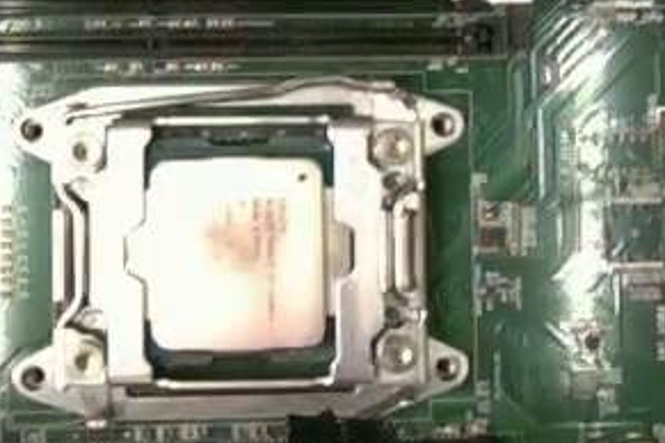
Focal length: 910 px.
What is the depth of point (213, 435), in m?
0.20
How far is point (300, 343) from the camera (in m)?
0.20
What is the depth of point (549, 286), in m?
0.21
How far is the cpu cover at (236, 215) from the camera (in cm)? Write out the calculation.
Actual size ≈ 7.6 cm
Edge pixels: (233, 86), (243, 421)
Size in pixels = √((243 - 233)² + (421 - 86)²) = 335 px
Depth = focal length × actual size / size in pixels = 910 × 7.6 / 335 = 20.6 cm
